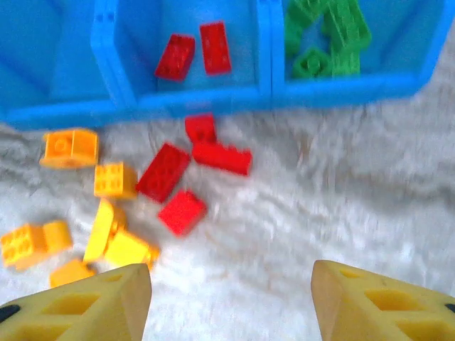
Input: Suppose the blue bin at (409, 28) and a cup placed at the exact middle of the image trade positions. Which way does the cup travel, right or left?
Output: right
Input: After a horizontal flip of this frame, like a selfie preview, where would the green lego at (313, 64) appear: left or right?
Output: left
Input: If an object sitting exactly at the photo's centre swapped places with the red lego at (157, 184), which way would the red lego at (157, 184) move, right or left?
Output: right
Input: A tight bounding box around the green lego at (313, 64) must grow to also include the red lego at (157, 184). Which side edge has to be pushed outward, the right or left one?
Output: left
